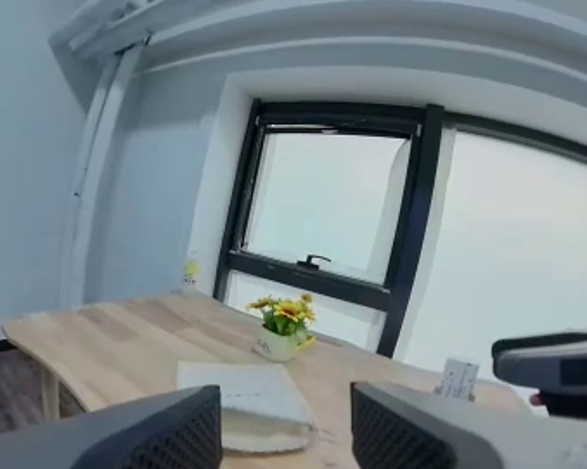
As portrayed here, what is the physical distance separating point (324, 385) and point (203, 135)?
1.130 meters

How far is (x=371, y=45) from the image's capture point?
0.906 m

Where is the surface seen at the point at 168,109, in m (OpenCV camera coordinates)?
(-0.674, -0.693, 1.272)

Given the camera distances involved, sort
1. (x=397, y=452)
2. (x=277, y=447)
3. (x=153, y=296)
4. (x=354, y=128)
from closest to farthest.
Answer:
(x=397, y=452), (x=277, y=447), (x=153, y=296), (x=354, y=128)

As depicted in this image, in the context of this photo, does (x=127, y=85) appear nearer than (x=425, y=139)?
No

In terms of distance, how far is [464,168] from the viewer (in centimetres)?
105.0

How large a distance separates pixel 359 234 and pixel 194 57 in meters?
1.297

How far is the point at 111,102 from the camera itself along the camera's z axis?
1.168 metres

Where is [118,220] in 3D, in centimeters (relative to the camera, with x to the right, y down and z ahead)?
(-104.1, -9.4, 137.1)

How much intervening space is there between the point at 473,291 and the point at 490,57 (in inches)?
37.17

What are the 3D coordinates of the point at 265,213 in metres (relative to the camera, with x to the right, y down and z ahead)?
(-0.150, -0.114, 1.403)

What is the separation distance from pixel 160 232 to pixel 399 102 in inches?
51.35

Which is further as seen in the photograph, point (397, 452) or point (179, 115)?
point (179, 115)

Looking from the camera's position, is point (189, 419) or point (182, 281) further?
point (182, 281)

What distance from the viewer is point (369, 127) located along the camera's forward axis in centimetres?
115.2

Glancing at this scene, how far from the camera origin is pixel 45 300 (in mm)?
1300

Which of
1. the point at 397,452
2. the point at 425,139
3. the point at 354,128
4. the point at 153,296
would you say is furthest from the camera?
the point at 354,128

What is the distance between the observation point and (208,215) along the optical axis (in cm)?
122.2

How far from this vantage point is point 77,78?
1.275 metres

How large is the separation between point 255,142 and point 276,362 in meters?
1.121

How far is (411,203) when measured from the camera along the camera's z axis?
1052 millimetres

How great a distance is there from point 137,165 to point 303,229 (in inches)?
39.97

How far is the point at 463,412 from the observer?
64 millimetres
